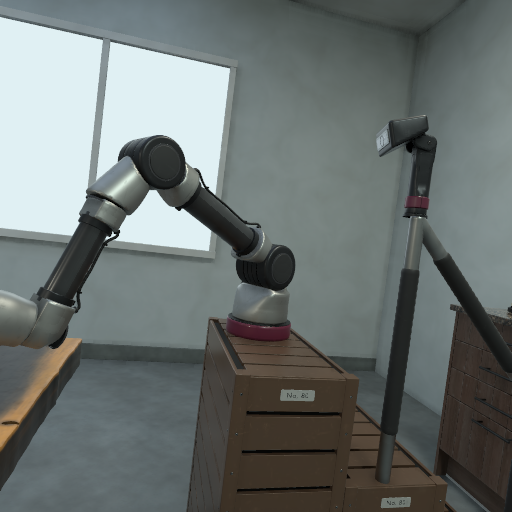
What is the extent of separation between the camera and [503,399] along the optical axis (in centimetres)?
168.8

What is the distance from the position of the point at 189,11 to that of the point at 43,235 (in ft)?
7.024

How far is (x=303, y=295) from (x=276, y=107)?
1682 mm

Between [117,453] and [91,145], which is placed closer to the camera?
[117,453]

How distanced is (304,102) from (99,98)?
66.93 inches

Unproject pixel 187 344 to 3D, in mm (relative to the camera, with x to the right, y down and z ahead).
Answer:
(-589, 761, 3314)

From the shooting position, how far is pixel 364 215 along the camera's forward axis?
11.832 ft

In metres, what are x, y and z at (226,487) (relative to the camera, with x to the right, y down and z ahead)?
(-0.057, 0.445, 0.741)

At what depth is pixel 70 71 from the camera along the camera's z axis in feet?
9.718

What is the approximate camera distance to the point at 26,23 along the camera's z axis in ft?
9.432

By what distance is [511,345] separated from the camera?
1630 millimetres

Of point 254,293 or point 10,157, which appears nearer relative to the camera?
point 254,293

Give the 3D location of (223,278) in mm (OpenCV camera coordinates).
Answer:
(-282, 195, 3346)

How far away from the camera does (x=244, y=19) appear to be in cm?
324.2

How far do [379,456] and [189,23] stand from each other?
338.1 centimetres

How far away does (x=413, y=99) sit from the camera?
358.9 cm

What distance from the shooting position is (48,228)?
3.000 m

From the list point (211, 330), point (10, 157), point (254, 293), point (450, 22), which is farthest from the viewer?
point (450, 22)

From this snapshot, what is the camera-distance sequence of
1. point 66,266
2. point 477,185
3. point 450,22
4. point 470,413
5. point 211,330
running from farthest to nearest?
point 450,22 > point 477,185 > point 470,413 > point 211,330 > point 66,266

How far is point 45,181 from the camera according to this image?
9.754ft

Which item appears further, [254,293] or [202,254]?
[202,254]

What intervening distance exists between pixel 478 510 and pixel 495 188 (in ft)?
6.217

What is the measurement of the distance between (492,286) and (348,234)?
1333 millimetres
